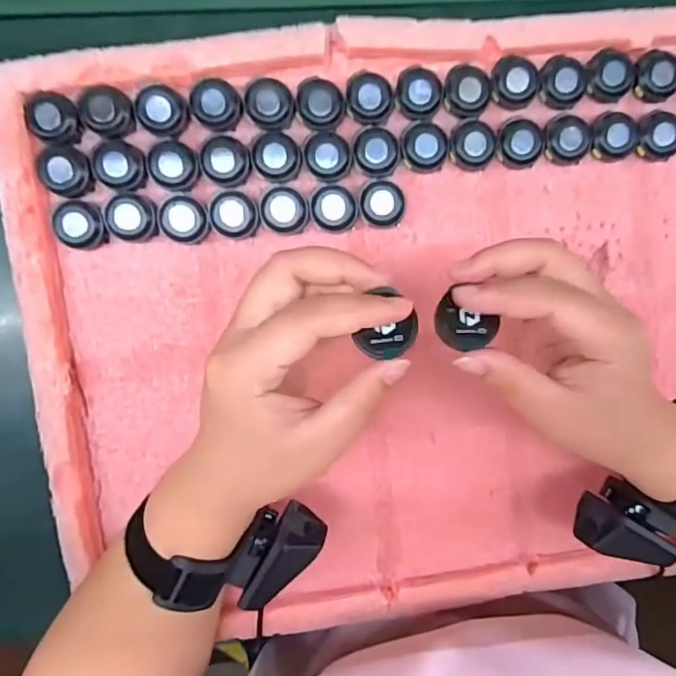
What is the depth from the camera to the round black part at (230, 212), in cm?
31.5
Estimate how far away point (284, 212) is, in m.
0.31
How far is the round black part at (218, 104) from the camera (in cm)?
30.7
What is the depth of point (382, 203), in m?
0.32
